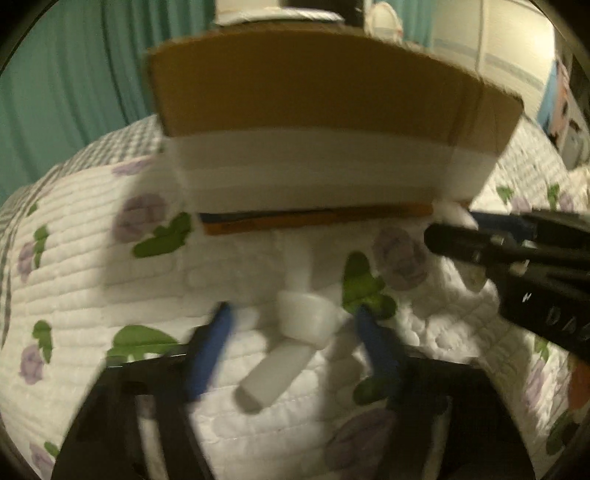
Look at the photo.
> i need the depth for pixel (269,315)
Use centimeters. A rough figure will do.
11 cm or so.
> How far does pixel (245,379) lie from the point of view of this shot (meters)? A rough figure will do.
Close to 0.09 m.
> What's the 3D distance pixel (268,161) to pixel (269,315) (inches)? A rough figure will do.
That's roughly 3 in.
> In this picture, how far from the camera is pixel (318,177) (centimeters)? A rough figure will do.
About 9 cm from the camera.
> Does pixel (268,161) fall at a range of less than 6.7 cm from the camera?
no
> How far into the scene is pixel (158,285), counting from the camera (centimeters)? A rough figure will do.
11 cm, roughly.
